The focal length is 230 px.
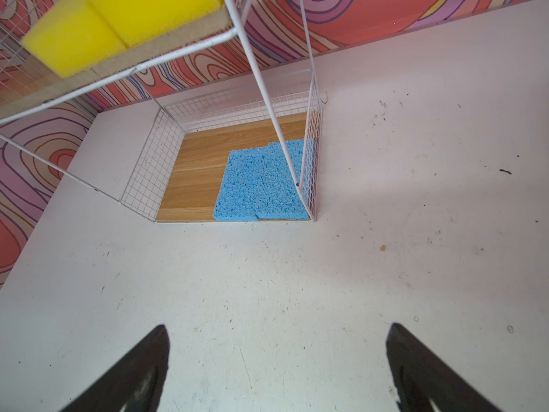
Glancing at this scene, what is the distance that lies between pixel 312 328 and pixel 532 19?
0.532 metres

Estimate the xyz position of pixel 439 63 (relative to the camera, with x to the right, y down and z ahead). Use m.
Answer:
(0.266, -0.215, 0.373)

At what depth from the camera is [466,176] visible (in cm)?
28.8

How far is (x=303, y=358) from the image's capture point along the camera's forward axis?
266 millimetres

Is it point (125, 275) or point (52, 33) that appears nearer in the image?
point (52, 33)

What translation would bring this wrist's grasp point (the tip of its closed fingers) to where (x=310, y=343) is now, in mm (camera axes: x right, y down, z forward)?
(43, 101, 175)

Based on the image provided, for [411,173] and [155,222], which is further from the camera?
[155,222]

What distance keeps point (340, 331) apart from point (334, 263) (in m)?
0.074

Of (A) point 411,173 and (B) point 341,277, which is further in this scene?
(A) point 411,173

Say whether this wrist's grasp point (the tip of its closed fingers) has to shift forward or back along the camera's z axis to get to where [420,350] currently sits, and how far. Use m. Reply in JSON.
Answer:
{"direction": "back", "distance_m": 0.019}

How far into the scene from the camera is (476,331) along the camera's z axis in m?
0.227

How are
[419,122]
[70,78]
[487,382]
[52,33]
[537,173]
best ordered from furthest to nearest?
[419,122], [537,173], [487,382], [70,78], [52,33]

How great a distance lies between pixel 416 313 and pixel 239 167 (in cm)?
30.5

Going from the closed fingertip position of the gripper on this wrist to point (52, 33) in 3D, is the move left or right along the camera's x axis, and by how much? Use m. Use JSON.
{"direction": "left", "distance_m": 0.135}

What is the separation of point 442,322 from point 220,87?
57.4cm

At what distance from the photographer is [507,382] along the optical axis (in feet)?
0.677

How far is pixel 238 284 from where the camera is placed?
330 mm

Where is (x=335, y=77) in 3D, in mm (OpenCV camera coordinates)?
(116, -229, 438)

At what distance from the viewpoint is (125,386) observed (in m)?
0.068

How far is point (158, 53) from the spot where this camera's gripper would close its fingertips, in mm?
163

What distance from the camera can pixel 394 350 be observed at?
8.9 cm

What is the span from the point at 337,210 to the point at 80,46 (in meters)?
0.296

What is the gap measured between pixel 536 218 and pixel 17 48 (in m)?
1.079

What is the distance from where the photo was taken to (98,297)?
40.9 centimetres

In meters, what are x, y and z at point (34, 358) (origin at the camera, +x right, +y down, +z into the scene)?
(-0.419, 0.251, 0.401)

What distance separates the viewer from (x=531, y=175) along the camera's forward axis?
0.870 feet

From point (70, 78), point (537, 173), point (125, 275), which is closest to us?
point (70, 78)
